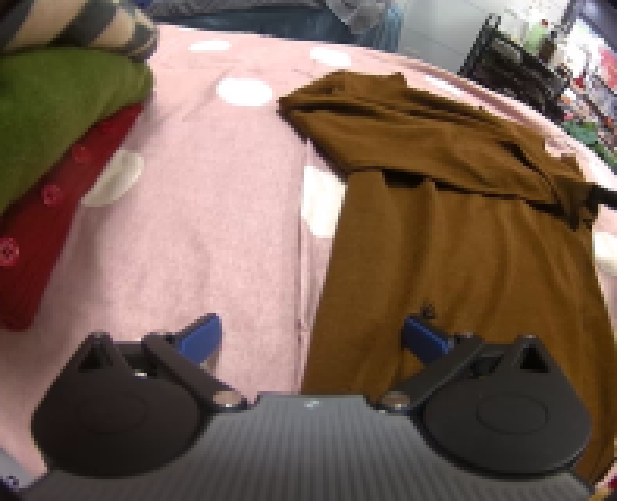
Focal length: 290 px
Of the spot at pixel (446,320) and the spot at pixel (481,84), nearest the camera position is the spot at pixel (446,320).
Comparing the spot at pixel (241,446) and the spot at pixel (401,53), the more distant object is the spot at pixel (401,53).
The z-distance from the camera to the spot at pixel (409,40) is 1.099 metres.
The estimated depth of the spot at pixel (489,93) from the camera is 0.392 metres.
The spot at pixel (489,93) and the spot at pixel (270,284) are 0.516 metres apart.
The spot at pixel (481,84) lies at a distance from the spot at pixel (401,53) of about 0.567 metres.
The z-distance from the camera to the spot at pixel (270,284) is 0.176 metres.
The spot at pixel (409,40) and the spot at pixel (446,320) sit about 1.492 metres from each other.
